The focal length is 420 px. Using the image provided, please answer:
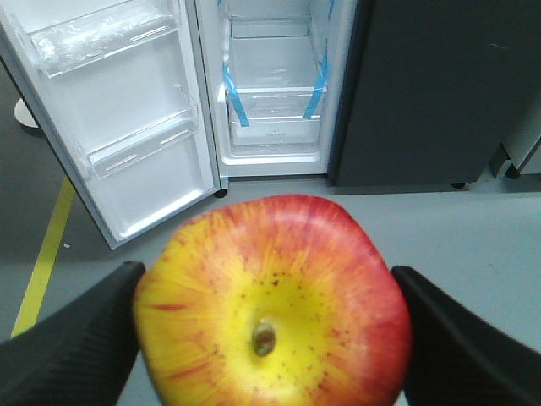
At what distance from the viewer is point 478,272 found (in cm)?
122.7

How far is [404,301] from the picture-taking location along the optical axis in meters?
0.105

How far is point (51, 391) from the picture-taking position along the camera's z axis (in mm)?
70

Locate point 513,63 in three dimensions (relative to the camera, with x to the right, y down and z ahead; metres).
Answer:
(0.596, -0.309, 1.029)

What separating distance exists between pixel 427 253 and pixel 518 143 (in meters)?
0.469

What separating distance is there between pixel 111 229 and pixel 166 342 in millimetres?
1132

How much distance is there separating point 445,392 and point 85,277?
128.7cm

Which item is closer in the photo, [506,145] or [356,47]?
[356,47]

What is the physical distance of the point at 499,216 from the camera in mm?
1356

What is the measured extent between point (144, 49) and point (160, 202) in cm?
49.3

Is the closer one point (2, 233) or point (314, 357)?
point (314, 357)

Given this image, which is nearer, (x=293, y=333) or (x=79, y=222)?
(x=293, y=333)

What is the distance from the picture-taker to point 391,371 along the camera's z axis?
95 mm

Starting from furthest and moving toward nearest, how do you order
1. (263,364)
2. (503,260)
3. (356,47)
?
(503,260) → (356,47) → (263,364)

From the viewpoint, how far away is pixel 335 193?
1416mm

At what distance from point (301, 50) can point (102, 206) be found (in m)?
0.814

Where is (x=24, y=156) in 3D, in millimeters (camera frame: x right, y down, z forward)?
(-890, -120, 1528)

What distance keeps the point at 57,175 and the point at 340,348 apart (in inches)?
61.90

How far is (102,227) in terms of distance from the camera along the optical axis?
3.694 ft

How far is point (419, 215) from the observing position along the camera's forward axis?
1.359m

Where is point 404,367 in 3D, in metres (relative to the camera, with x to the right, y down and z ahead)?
(0.031, 0.041, 0.097)

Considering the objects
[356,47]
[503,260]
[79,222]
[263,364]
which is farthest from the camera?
[79,222]

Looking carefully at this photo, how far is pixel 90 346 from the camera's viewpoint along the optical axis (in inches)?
3.28
